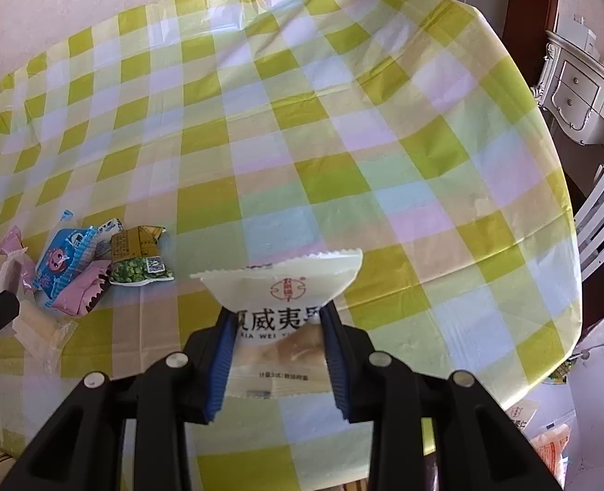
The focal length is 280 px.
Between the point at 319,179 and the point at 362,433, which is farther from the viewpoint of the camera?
the point at 319,179

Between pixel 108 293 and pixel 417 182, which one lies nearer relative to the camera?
pixel 108 293

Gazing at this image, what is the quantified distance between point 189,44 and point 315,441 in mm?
542

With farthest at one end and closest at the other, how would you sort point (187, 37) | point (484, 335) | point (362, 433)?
1. point (187, 37)
2. point (484, 335)
3. point (362, 433)

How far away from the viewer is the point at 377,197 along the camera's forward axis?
23.4cm

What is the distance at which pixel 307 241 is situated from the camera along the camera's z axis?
0.693ft

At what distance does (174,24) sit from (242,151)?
332 millimetres

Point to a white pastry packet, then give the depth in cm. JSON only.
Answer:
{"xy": [281, 302], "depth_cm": 10.2}

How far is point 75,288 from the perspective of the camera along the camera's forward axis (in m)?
0.145

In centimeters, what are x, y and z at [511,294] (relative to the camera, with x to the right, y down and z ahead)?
(16.9, 4.0, 17.9)

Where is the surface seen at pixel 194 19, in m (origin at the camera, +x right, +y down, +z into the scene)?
(-0.176, -0.390, 0.347)

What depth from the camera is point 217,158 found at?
269 millimetres

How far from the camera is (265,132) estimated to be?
0.288 metres

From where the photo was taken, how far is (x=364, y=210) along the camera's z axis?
0.742 ft

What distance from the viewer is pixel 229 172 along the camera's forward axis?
0.257m

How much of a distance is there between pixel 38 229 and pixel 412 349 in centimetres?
39.2

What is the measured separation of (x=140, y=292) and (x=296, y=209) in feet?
0.460

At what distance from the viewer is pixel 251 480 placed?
119 millimetres
